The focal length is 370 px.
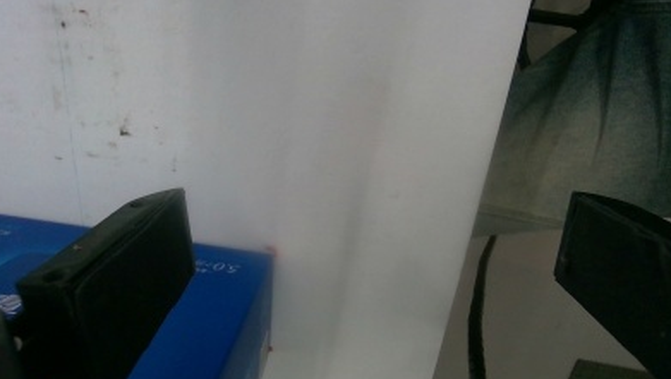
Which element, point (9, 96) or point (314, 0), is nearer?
point (314, 0)

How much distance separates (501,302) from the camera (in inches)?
42.11

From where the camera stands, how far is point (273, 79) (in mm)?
245

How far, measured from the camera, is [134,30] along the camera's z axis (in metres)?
0.240

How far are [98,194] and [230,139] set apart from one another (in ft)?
0.377

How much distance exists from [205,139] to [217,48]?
0.202 feet

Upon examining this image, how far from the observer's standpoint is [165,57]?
0.802 ft

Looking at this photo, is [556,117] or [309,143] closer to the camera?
[309,143]

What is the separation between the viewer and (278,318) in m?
0.307

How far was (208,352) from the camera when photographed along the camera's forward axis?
192 mm

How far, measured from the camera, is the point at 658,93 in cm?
33.2

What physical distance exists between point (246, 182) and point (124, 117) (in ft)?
0.313

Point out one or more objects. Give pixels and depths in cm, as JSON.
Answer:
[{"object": "blue box", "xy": [186, 324], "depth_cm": 20.7}]

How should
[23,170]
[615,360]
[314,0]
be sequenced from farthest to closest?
[615,360] → [23,170] → [314,0]

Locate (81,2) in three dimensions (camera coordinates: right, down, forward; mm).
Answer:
(-163, -120, 237)

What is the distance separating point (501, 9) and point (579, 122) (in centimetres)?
19.8

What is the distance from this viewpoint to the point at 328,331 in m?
0.307

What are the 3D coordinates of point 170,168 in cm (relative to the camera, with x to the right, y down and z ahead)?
(-11.9, -1.5, 27.0)
